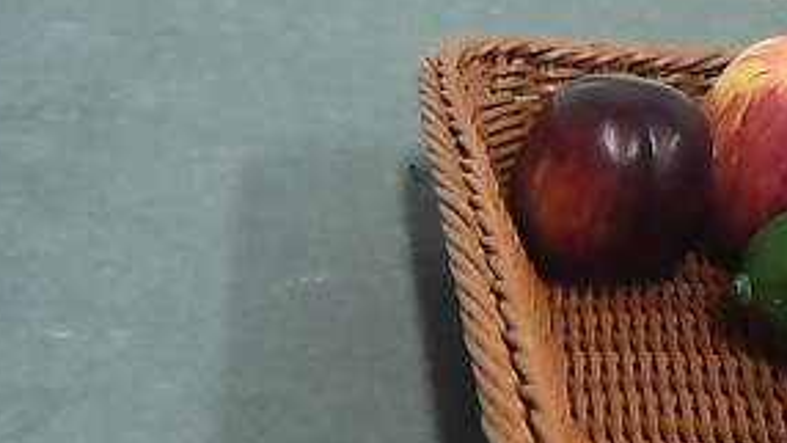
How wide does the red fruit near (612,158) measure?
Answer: 60 millimeters, roughly.
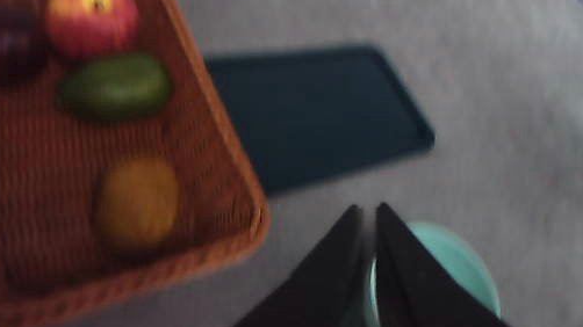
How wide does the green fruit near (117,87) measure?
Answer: 50 millimeters, roughly.
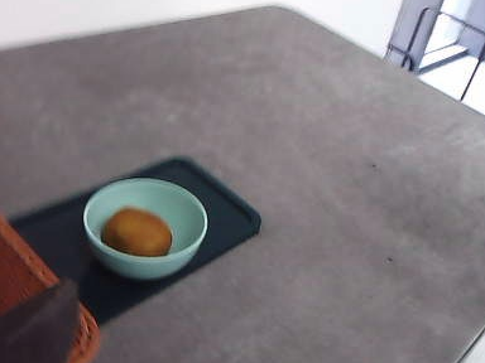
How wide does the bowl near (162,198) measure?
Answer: 120 millimeters, roughly.
